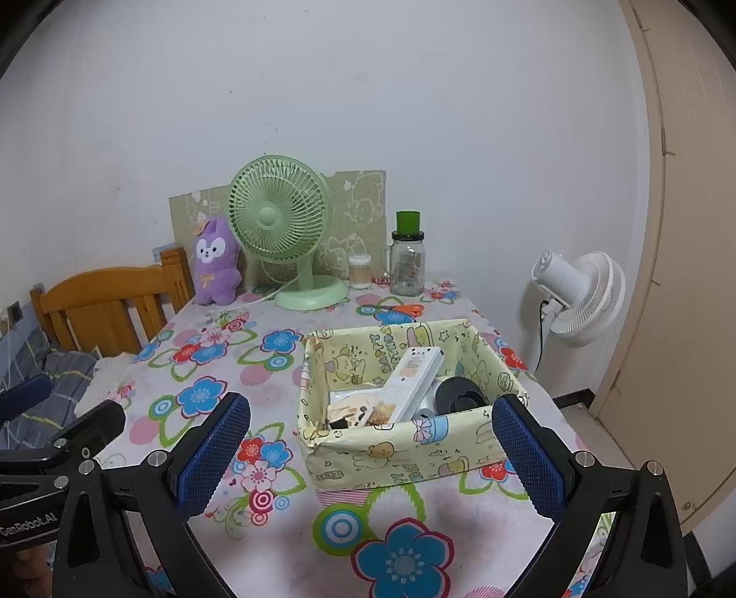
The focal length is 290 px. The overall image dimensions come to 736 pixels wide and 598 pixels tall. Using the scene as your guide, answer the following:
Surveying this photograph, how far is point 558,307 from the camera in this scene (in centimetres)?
68.4

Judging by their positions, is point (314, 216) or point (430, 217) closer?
point (314, 216)

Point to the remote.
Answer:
(415, 383)

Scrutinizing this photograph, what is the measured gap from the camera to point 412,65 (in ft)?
1.85

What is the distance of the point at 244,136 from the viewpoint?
61.0 centimetres

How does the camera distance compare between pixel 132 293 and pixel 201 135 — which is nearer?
pixel 201 135

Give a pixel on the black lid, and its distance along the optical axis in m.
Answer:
(458, 393), 0.280 m

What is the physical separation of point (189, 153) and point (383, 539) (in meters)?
0.88

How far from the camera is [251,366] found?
17.08 inches

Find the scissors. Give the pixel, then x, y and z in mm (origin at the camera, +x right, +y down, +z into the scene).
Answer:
(402, 310), at (71, 24, 594)

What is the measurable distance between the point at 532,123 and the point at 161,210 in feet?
3.56

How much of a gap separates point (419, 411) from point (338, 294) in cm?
41.2

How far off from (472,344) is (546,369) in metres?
0.97

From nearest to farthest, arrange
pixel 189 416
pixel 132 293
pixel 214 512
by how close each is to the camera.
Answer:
pixel 214 512
pixel 189 416
pixel 132 293

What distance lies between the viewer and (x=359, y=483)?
0.23 meters

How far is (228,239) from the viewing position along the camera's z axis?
65.2cm

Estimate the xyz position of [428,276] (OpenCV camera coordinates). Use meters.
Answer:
(0.163, -0.060, 0.776)

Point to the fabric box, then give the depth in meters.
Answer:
(397, 449), 0.200 meters

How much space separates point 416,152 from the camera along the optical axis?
664 mm

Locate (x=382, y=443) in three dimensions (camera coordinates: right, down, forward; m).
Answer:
(0.011, 0.106, 0.196)

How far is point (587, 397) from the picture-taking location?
110.7 cm
